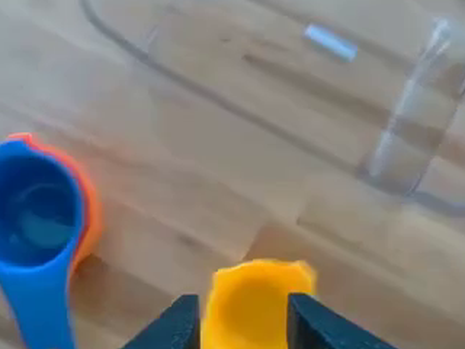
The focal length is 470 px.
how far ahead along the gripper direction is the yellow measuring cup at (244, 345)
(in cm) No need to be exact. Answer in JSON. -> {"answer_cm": 19}
